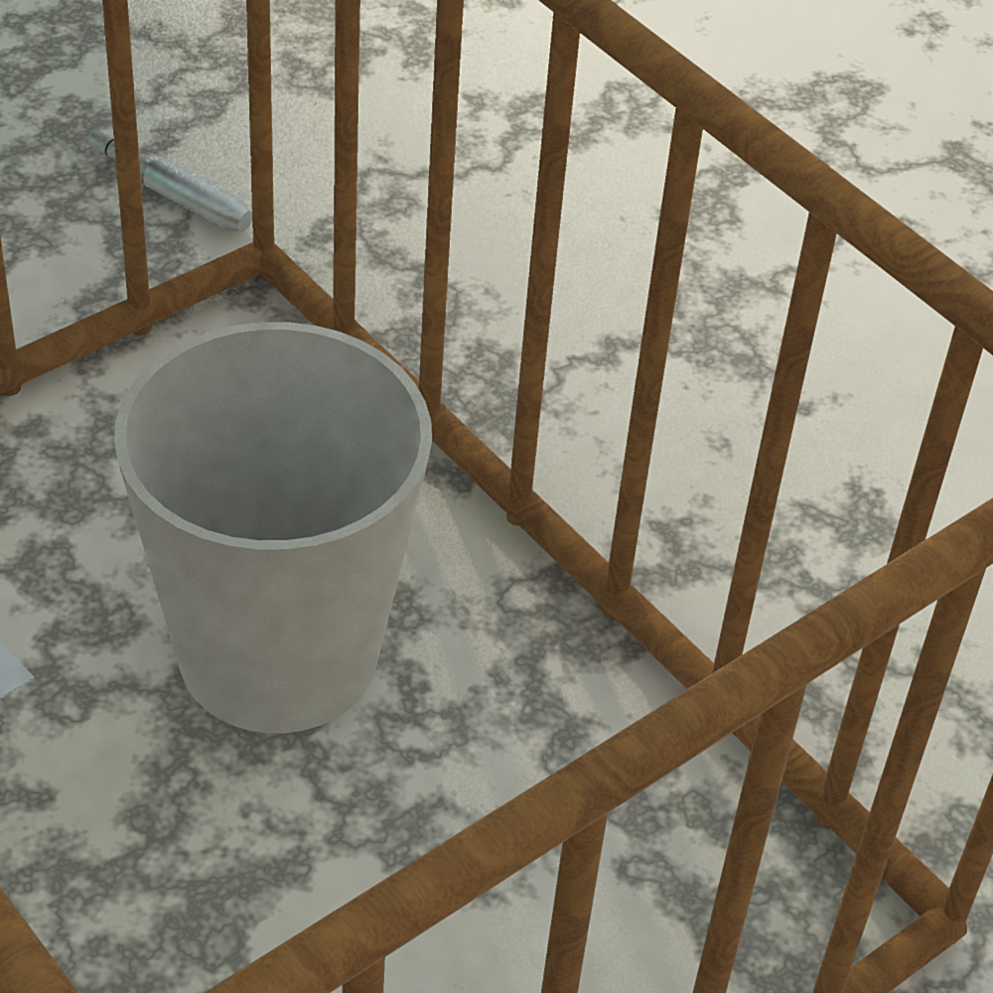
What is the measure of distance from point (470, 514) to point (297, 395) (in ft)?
0.302

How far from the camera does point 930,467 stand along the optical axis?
0.519m

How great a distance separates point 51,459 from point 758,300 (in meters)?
0.247

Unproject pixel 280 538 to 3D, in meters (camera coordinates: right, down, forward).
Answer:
(-0.064, 0.012, 0.663)

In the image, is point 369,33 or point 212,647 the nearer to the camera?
point 212,647

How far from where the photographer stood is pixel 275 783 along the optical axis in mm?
628

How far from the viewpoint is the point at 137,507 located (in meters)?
0.579

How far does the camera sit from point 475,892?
38.0cm

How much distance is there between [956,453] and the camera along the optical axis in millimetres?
731

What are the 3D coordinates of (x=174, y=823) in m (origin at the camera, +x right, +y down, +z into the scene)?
(-0.088, 0.090, 0.617)

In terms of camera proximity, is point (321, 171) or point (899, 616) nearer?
point (899, 616)

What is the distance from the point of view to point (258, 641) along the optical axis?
1.961 ft

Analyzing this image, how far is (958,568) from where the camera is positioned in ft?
1.420

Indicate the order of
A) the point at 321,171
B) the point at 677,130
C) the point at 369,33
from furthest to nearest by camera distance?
the point at 369,33 → the point at 321,171 → the point at 677,130

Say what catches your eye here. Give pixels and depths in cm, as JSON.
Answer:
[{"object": "cup", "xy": [274, 474], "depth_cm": 64.7}]

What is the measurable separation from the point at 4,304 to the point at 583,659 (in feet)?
0.689

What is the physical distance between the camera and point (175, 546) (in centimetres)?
57.4

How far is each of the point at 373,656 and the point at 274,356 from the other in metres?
0.090
